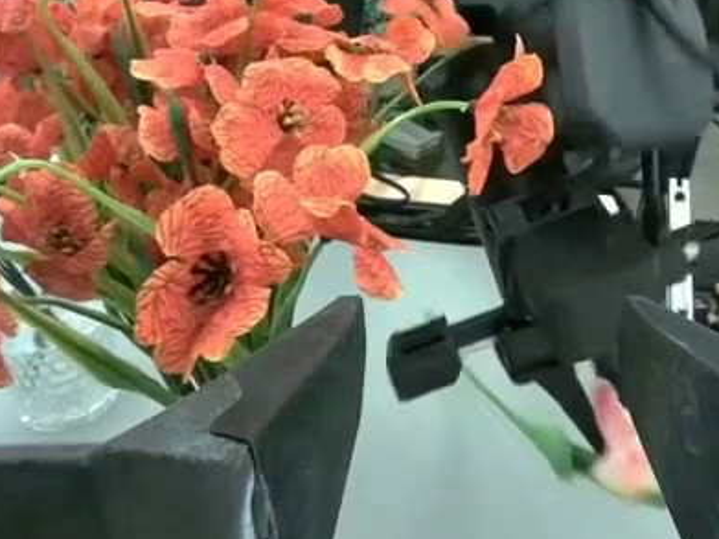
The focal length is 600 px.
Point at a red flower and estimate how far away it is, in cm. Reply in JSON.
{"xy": [203, 298], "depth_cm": 12.3}
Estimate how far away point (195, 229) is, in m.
0.118
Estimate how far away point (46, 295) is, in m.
0.165
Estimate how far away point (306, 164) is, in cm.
13.9
